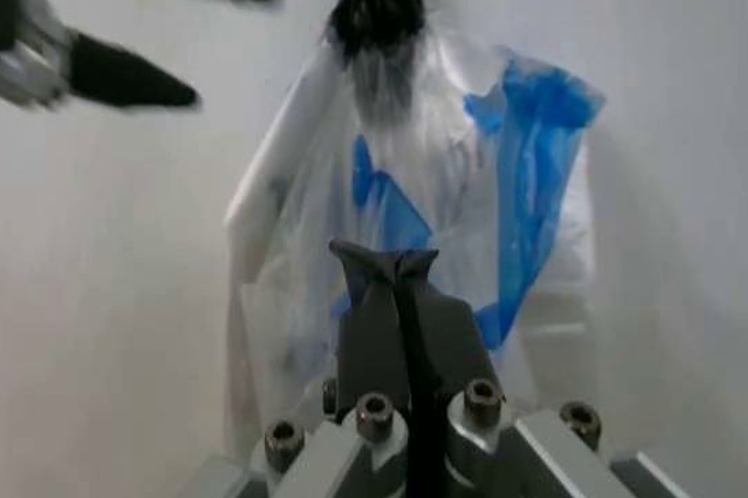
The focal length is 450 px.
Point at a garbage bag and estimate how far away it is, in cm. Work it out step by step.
Position in the image: (417, 136)
Opposite edges: (232, 202), (589, 215)
Size in pixels = sqrt((589 - 232)^2 + (215 - 202)^2) = 357 px
Physical size ≈ 26.9 cm
Depth = focal length * physical size / size in pixels = 450 * 26.9 / 357 = 33.9 cm
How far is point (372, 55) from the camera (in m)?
0.381
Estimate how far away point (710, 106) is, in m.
0.335
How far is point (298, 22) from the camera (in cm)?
43.7
